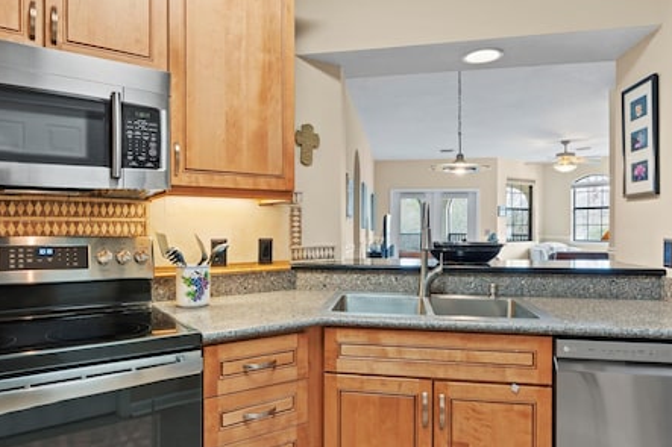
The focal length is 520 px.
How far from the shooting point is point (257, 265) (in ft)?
7.83

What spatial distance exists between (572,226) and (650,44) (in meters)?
8.52

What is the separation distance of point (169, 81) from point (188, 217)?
2.13 feet

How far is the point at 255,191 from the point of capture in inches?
81.3

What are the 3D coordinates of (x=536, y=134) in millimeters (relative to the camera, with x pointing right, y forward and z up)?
(2675, 7194, 1194)

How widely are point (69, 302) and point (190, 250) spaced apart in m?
0.55

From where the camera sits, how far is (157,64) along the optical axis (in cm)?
179

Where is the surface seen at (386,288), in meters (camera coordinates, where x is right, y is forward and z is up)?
(0.23, 2.41, -0.30)

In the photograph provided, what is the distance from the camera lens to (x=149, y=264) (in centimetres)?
197

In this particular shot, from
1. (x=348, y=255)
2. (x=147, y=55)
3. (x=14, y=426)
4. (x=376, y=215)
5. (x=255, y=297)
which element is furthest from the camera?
(x=376, y=215)

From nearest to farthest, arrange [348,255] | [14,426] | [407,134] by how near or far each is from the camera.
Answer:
[14,426], [348,255], [407,134]

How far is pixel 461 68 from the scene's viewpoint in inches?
111

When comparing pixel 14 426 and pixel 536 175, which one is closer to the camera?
pixel 14 426

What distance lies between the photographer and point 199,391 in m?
1.49

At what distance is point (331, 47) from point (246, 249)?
3.43ft

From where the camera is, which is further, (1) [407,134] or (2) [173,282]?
(1) [407,134]

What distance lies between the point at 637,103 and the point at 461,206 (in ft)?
25.0

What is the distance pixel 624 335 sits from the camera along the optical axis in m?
1.61

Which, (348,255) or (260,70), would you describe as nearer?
(260,70)

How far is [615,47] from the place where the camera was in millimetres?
2474

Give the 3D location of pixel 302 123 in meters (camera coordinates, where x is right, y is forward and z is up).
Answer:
(-0.17, 2.56, 0.49)

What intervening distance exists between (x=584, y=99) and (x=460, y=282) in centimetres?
378

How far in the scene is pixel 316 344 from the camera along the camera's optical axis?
180 centimetres
